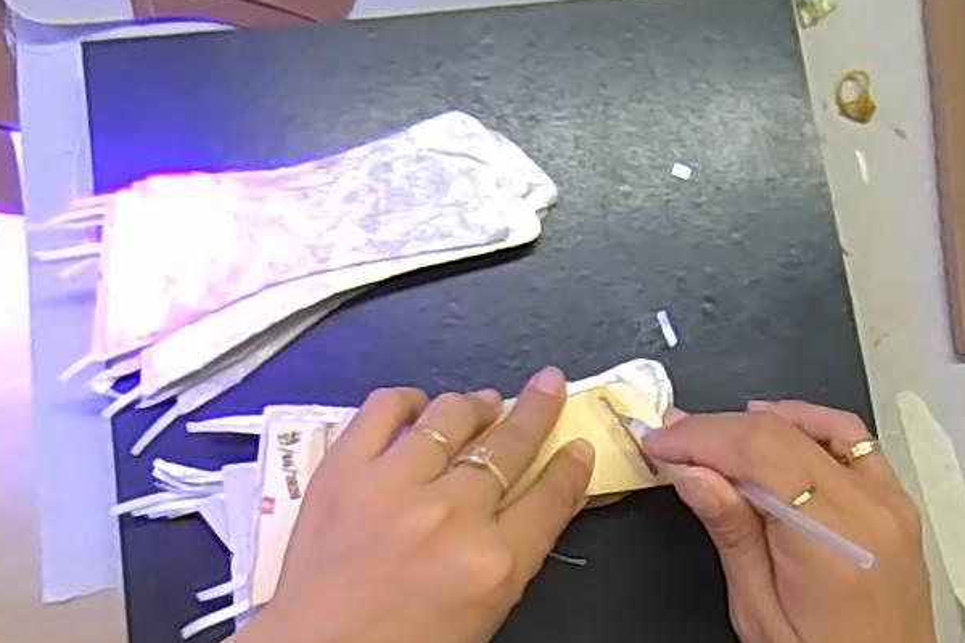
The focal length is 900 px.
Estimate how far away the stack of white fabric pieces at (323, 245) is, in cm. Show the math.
Opposite edges: (62, 378), (506, 139)
True size ≈ 20.0 cm
Size in pixels = √((506 − 62)² + (378 − 139)²) = 504 px
Depth = focal length × true size ÷ size in pixels = 900 × 20.0 ÷ 504 = 35.7 cm
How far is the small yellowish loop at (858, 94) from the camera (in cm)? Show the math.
Opposite edges: (856, 69), (856, 124)
True size ≈ 2.5 cm
Size in pixels = 124 − 69 = 55 px
Depth = focal length × true size ÷ size in pixels = 900 × 2.5 ÷ 55 = 40.9 cm
